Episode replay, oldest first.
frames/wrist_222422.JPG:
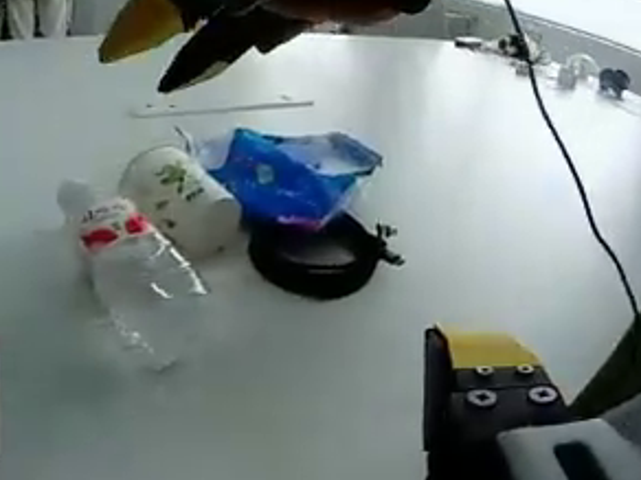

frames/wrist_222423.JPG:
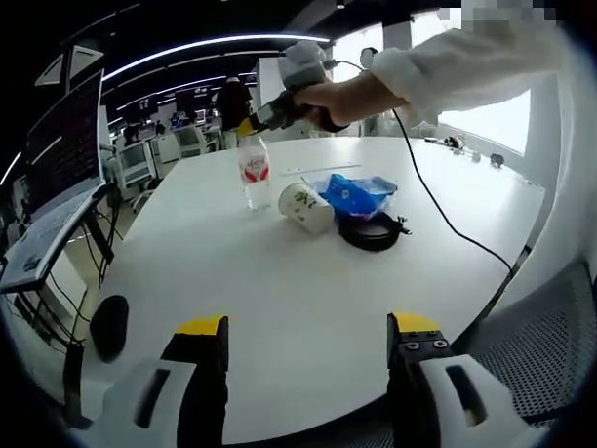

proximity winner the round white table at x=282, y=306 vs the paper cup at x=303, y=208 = The round white table
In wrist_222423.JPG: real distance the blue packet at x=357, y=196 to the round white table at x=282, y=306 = 250mm
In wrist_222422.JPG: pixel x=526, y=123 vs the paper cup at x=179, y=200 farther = Pixel x=526, y=123
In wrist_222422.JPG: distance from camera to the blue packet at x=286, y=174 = 409mm
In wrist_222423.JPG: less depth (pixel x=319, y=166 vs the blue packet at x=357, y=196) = The blue packet at x=357, y=196
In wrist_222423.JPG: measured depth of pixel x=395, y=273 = 258mm
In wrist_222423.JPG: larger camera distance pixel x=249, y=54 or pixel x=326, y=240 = Pixel x=249, y=54
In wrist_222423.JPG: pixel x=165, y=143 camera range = 4069mm
